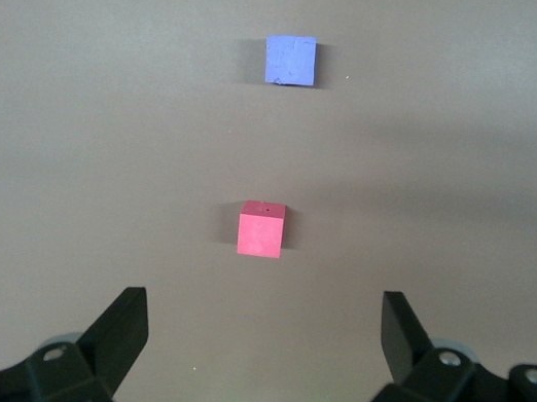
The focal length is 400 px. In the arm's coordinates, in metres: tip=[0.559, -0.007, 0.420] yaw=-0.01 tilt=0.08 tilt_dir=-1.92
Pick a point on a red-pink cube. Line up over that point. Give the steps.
Red-pink cube: pixel (260, 219)
Where the gripper would land: (291, 157)
Error right in the picture ≈ -0.041 m
Error up in the picture ≈ -0.075 m
Picture right, in the arm's axes = (cos(yaw), sin(yaw)) = (cos(-0.01), sin(-0.01)) = (1.000, -0.010)
Picture up, in the arm's axes = (-sin(yaw), cos(yaw)) = (0.010, 1.000)
Move = error right × picture right + error up × picture up = -0.041 × (1.000, -0.010) + (-0.075) × (0.010, 1.000) = (-0.042, -0.075) m
Goal = tip + move = (0.559, -0.007) + (-0.042, -0.075) = (0.517, -0.082) m
Length of the move = √((-0.042)² + (-0.075)²) = 0.086 m
Lined up to begin with (within 0.02 m)? 0.086 ≥ 0.02, so no
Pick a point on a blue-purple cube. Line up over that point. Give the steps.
Blue-purple cube: pixel (290, 55)
Where the gripper would land: (291, 157)
Error right in the picture ≈ 0.004 m
Error up in the picture ≈ 0.140 m
Picture right, in the arm's axes = (cos(yaw), sin(yaw)) = (cos(-0.01), sin(-0.01)) = (1.000, -0.010)
Picture up, in the arm's axes = (-sin(yaw), cos(yaw)) = (0.010, 1.000)
Move = error right × picture right + error up × picture up = 0.004 × (1.000, -0.010) + 0.140 × (0.010, 1.000) = (0.005, 0.140) m
Goal = tip + move = (0.559, -0.007) + (0.005, 0.140) = (0.564, 0.133) m
Length of the move = √(0.005² + 0.140²) = 0.140 m
Lined up to begin with (within 0.02 m)? 0.140 ≥ 0.02, so no
